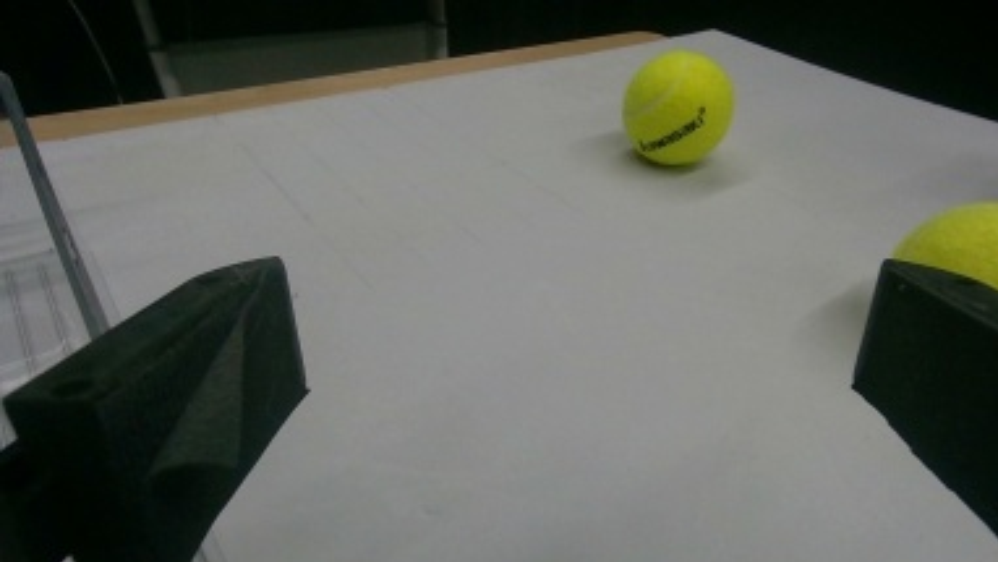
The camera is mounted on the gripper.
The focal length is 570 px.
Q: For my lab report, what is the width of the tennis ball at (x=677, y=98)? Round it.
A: The real-world width of the tennis ball at (x=677, y=98) is close to 6cm.
